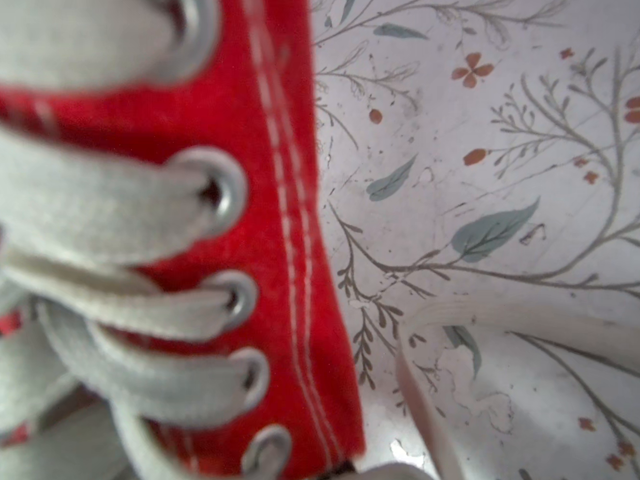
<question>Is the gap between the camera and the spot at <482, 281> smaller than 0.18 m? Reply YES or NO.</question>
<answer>YES</answer>
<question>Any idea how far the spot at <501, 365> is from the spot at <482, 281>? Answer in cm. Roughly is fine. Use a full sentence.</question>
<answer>A straight line from the spot at <501, 365> to the spot at <482, 281> would be 3 cm long.</answer>
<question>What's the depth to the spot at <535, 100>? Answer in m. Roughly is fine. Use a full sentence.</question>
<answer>From where the picture was taken, the spot at <535, 100> is about 0.14 m away.</answer>
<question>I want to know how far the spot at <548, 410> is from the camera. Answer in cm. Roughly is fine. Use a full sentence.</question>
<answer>The estimated depth of the spot at <548, 410> from the camera is 12 cm.</answer>
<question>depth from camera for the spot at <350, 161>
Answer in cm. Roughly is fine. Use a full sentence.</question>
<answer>The depth of the spot at <350, 161> is 17 cm.</answer>
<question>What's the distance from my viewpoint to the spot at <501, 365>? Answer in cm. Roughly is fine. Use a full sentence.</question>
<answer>The depth of the spot at <501, 365> is 13 cm.</answer>
